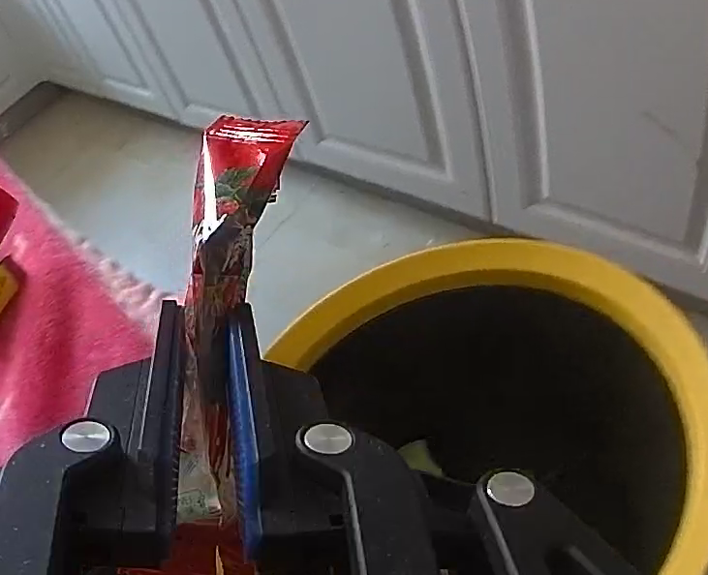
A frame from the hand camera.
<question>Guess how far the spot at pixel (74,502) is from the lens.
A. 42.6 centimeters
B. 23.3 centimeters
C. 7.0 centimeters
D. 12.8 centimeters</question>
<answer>C. 7.0 centimeters</answer>
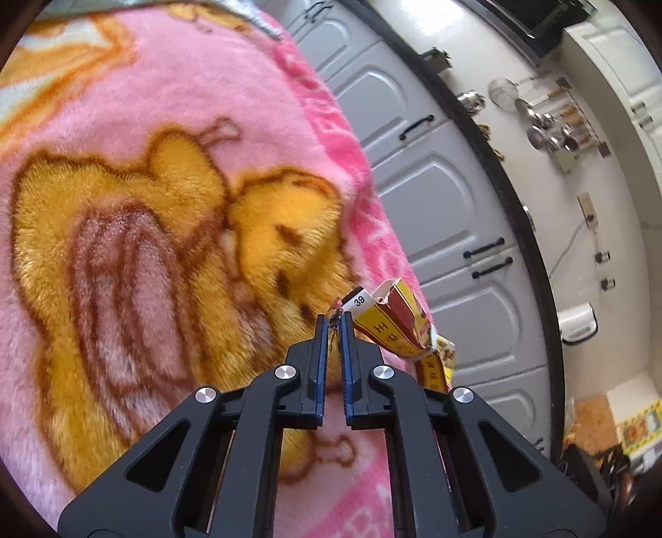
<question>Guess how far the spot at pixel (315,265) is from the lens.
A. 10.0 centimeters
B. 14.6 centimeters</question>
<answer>B. 14.6 centimeters</answer>
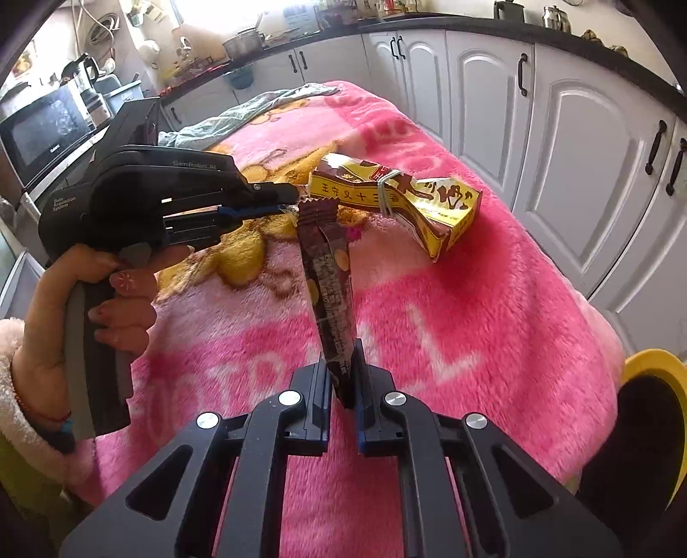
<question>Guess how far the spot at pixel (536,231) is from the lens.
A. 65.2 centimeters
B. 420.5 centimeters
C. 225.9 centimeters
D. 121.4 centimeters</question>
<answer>A. 65.2 centimeters</answer>
